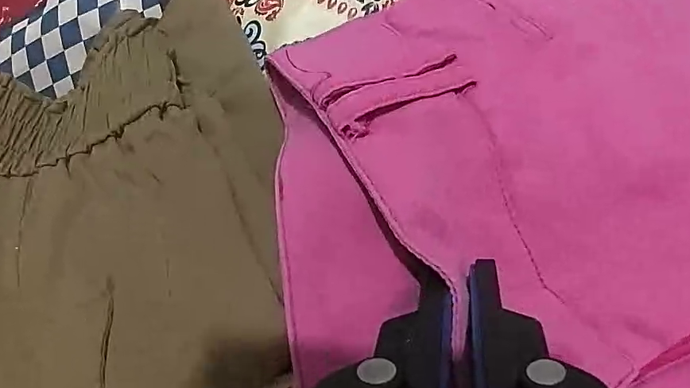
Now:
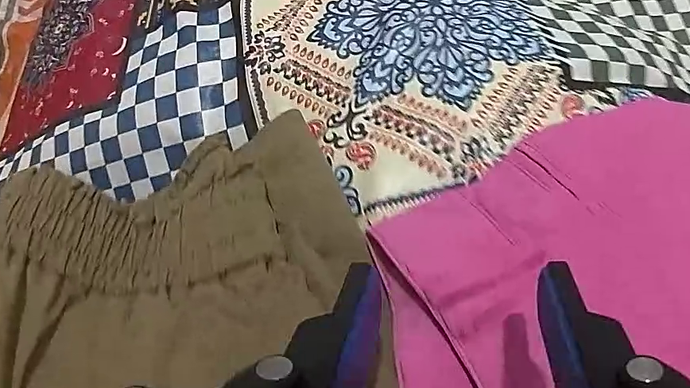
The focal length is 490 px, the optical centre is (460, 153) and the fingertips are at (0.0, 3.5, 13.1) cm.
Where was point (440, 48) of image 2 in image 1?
out of view
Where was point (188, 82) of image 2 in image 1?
out of view
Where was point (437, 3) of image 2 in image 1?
out of view
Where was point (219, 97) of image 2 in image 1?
out of view
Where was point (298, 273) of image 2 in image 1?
[190, 117]
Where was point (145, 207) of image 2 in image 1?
[61, 100]
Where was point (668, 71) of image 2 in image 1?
out of view
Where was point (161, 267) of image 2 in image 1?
[64, 141]
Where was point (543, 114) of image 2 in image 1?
out of view
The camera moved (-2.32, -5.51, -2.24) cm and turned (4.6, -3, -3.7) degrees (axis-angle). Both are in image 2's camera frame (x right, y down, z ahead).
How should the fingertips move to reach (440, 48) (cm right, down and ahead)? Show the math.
In image 1: out of view, so can't triangulate
Estimated depth: about 25.5 cm
Right of the camera = (x - centre x) * depth / focal length = (440 - 460) * 25.5 / 490 = -1.0 cm
Down from the camera = (y - centre y) * depth / focal length = (48 - 153) * 25.5 / 490 = -5.5 cm
Offset = (right, down, depth) - fingertips = (-1.0, -5.5, 25.5) - (0.0, 3.5, 13.1) = (-1.0, -9.0, 12.4) cm
Between the fingers? no
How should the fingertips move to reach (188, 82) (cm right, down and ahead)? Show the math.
In image 1: out of view, so can't triangulate
Estimated depth: about 25.0 cm
Right of the camera: about -15.7 cm
Down from the camera: about -4.1 cm
Offset = (right, down, depth) - fingertips = (-15.7, -4.1, 25.0) - (0.0, 3.5, 13.1) = (-15.7, -7.6, 11.9) cm
Between the fingers? no
